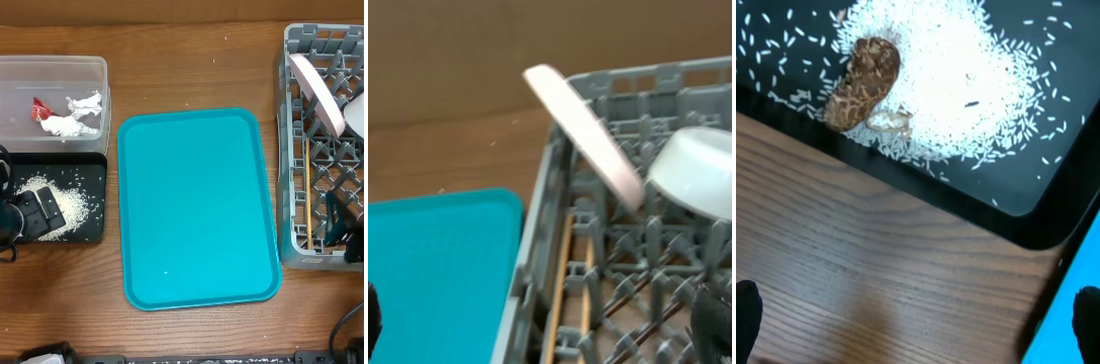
(1) How close are the fingertips to the chopsticks at (558, 291), distance-wise?
Options: 36.8cm | 24.9cm | 54.4cm | 80.5cm
Solution: 24.9cm
